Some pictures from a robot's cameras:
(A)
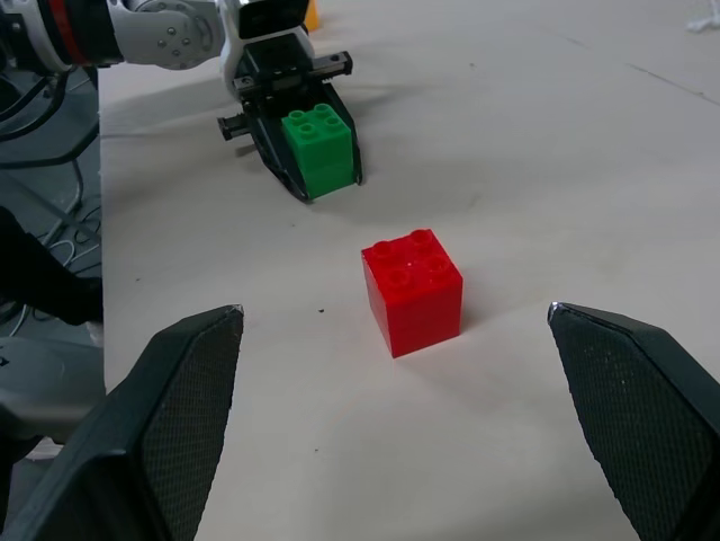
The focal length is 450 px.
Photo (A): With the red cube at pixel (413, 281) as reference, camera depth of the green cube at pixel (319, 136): farther.
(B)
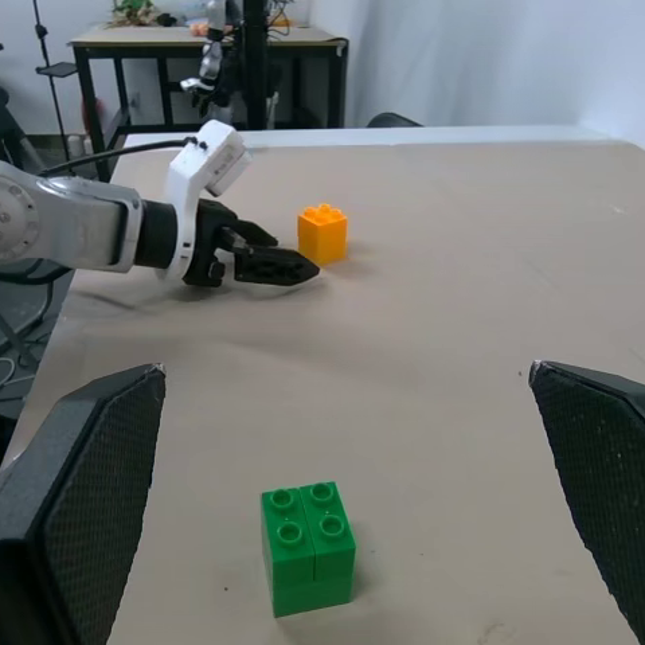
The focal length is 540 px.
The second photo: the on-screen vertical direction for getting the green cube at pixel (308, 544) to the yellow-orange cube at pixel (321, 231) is up
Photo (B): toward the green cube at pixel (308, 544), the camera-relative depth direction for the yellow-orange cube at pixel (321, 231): closer
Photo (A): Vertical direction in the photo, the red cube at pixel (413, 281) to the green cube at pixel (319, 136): up.
